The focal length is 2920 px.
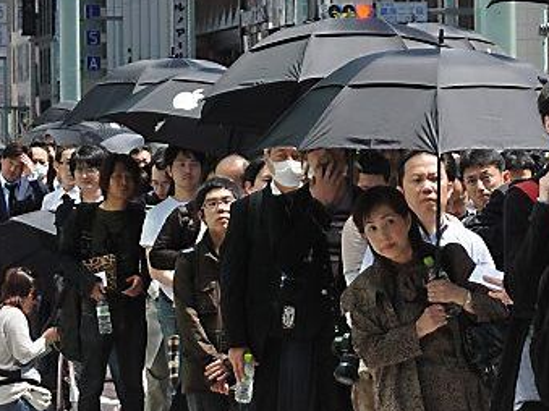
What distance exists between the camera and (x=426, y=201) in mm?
11727

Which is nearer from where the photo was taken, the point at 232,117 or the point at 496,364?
the point at 496,364

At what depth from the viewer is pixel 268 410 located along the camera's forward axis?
45.0 ft

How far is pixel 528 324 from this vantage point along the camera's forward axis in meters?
10.4

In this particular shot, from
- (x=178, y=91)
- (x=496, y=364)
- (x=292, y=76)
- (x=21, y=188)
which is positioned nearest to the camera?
(x=496, y=364)

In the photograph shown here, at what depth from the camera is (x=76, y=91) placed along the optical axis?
3426 centimetres

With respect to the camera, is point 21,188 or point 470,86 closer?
point 470,86

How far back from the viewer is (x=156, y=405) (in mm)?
18512

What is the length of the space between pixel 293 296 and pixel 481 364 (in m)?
1.81

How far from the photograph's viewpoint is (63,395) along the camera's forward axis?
2067 cm

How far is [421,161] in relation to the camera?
1183cm

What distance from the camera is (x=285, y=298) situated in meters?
13.3

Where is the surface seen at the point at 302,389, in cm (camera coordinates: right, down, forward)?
(12, 83, 1324)

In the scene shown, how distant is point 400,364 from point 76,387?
8.80 metres

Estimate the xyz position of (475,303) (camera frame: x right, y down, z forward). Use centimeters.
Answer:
(78, 38, 1137)

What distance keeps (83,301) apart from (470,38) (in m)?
3.65

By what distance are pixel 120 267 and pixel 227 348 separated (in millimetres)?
4250

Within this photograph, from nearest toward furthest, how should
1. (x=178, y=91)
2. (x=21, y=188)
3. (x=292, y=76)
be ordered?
(x=292, y=76), (x=178, y=91), (x=21, y=188)

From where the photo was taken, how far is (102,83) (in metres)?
23.3

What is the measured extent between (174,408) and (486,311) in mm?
5603

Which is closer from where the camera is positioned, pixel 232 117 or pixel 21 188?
pixel 232 117

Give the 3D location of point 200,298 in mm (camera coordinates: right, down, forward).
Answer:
(-395, 494, 15553)

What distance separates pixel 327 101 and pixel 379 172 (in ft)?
1.23
